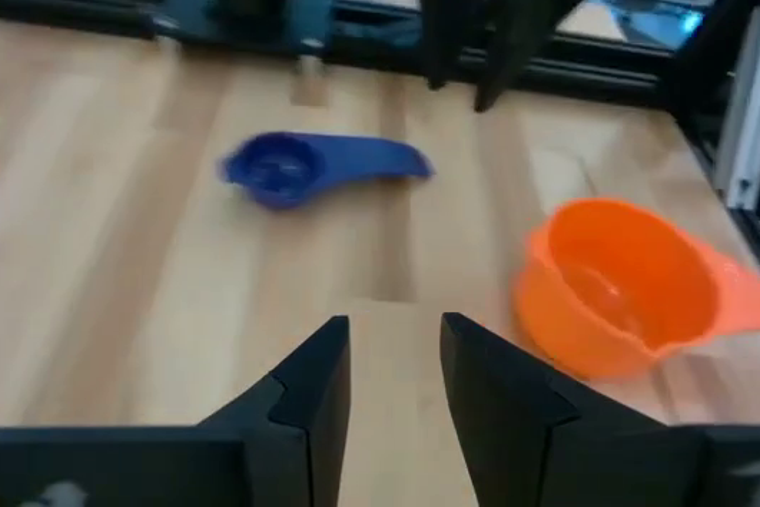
Q1. Give the distance from the end effector fingertips to the orange cup.
A1. 20.3 cm

